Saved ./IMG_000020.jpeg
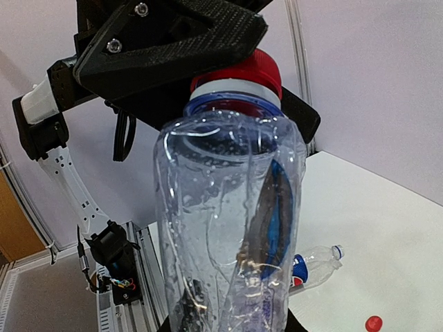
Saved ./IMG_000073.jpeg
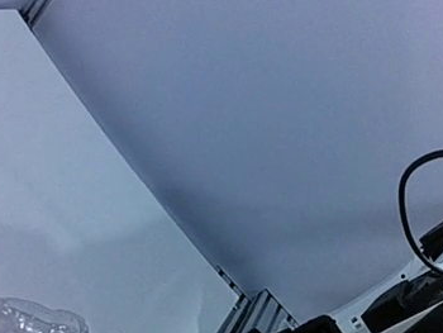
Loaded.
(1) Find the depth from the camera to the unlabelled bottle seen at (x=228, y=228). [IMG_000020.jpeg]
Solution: 5.8 cm from the camera.
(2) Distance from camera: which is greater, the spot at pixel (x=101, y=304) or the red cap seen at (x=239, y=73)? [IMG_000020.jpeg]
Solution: That's the spot at pixel (x=101, y=304).
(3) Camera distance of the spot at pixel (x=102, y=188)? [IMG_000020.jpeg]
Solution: It's 64.2 cm away.
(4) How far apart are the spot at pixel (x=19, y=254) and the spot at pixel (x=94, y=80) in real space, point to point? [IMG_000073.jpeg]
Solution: About 45.5 cm apart.
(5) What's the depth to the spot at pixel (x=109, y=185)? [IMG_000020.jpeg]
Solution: 64.9 cm from the camera.
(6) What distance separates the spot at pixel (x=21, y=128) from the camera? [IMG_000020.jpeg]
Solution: 31.8 cm, roughly.
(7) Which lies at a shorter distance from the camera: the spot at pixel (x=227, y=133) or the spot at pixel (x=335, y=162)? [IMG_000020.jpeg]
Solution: The spot at pixel (x=227, y=133) is closest.
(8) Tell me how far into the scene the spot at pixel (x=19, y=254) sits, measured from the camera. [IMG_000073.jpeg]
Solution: It's roughly 50.4 cm from the lens.
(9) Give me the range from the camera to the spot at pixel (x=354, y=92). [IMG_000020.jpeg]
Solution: 63.0 cm from the camera.
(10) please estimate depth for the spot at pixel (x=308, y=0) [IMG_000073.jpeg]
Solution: Estimated at 66.1 cm.
